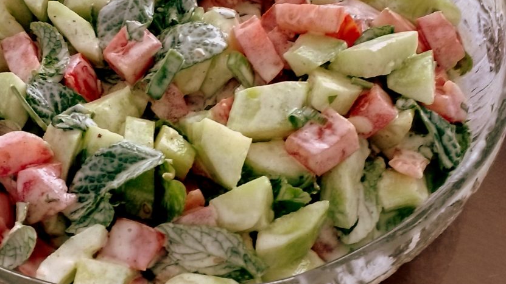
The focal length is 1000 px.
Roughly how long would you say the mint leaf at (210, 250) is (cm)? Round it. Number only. 4
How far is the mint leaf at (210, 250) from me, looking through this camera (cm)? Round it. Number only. 32
